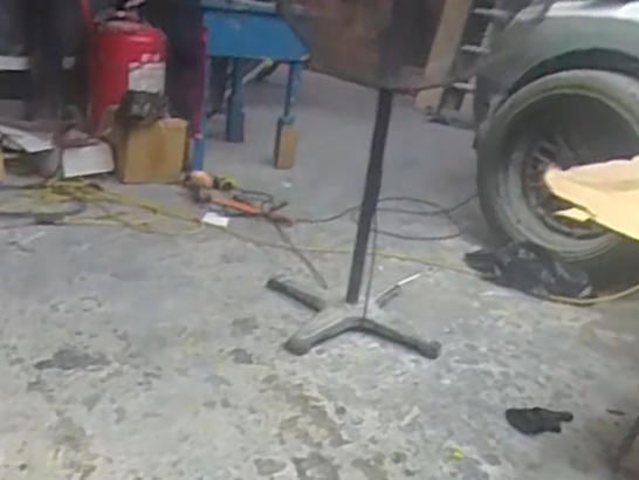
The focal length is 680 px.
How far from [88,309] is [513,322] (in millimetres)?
1167

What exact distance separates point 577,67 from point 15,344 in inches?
79.68

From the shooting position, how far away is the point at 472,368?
1.721 m

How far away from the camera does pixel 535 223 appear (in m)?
2.488

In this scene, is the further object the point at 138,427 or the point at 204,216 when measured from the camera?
the point at 204,216

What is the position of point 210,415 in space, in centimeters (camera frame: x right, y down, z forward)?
(-22.2, 35.5, 138.9)

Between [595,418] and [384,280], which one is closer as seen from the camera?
[595,418]

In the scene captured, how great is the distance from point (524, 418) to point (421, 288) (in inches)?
27.51

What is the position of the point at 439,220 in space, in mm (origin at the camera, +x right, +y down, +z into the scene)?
(446, -72, 2541)

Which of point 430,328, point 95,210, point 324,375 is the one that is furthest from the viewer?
point 95,210

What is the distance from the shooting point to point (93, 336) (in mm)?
1625

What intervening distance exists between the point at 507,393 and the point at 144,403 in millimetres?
845

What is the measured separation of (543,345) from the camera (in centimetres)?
186.2

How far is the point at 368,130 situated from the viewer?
8.156ft

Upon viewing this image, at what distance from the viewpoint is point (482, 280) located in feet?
7.407

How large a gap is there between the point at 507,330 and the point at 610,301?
500 mm

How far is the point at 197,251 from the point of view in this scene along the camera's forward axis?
222.1 cm

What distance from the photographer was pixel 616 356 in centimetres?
186.7

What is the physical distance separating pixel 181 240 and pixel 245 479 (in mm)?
1176

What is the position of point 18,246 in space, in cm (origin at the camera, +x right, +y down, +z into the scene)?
(-89.7, 1.9, 203.6)

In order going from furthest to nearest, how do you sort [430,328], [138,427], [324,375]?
[430,328] > [324,375] > [138,427]

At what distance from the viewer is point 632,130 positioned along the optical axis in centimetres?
235.1
